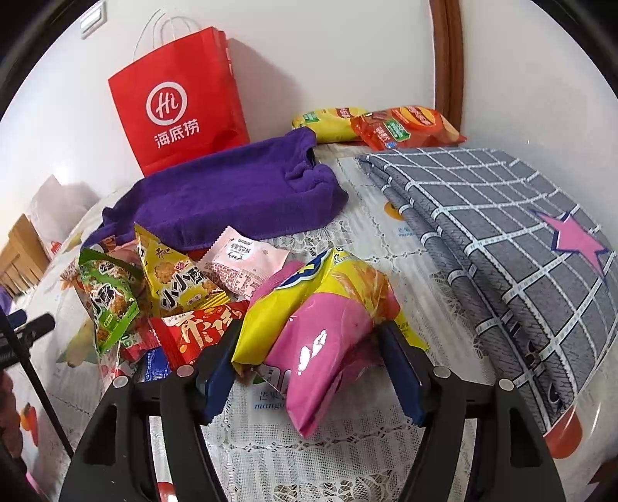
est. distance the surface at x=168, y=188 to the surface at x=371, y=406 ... 16.3 inches
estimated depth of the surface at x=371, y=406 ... 4.1 inches
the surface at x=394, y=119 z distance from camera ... 12.2 inches
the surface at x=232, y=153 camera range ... 13.3 inches
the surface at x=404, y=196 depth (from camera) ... 8.1 inches
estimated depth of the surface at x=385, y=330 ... 3.8 inches
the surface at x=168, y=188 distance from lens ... 13.3 inches
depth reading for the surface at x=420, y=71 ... 15.0 inches
